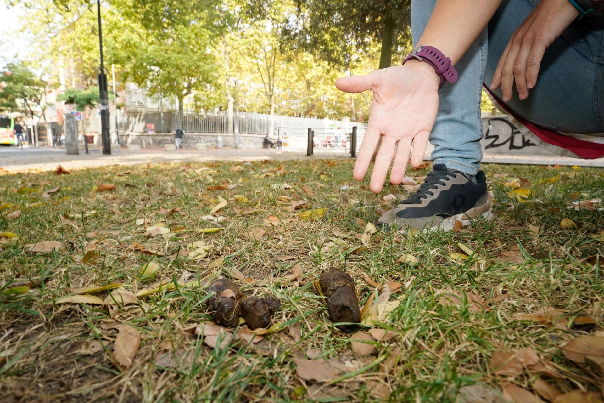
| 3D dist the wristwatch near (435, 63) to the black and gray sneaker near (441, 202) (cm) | 25.7 |
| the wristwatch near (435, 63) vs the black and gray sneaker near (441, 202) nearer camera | wristwatch |
